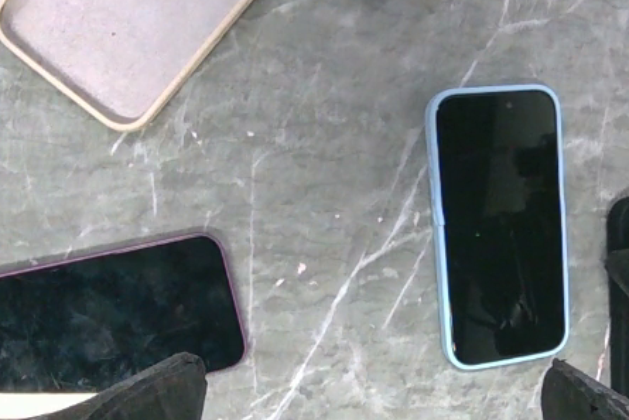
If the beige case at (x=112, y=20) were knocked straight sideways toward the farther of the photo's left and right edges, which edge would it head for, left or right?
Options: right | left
right
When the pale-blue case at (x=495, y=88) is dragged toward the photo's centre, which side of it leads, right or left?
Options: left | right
left
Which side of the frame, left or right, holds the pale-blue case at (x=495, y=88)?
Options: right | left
right
